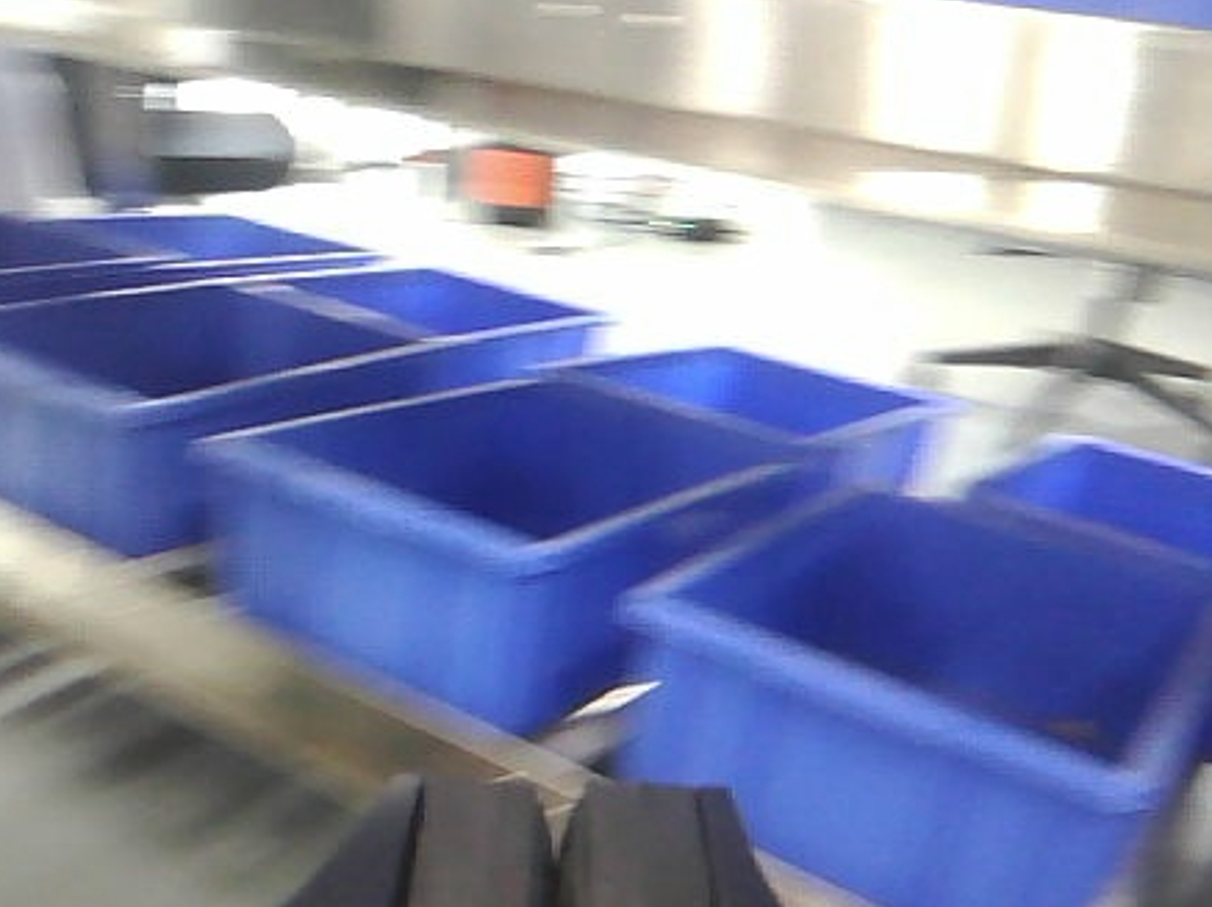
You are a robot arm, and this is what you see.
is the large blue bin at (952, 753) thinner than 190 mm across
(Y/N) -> N
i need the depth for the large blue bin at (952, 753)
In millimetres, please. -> 828 mm
